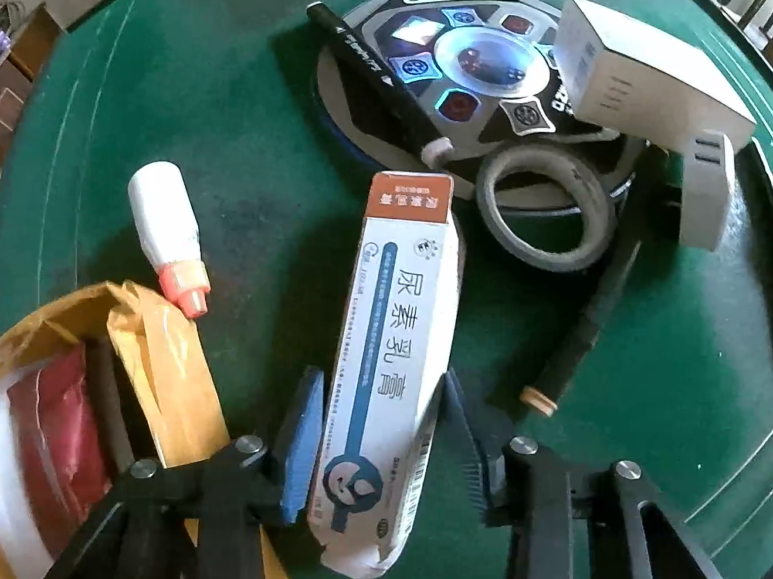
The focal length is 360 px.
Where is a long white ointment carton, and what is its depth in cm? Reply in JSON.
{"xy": [388, 361], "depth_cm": 10.8}
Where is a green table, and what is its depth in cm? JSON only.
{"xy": [212, 85], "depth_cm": 17.2}
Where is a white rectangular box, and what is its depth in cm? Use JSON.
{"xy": [647, 67], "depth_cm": 9.9}
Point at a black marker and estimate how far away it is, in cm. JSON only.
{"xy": [377, 80], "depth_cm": 14.3}
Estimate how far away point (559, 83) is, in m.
0.15
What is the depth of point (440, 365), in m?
0.11
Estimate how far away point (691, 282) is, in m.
0.13
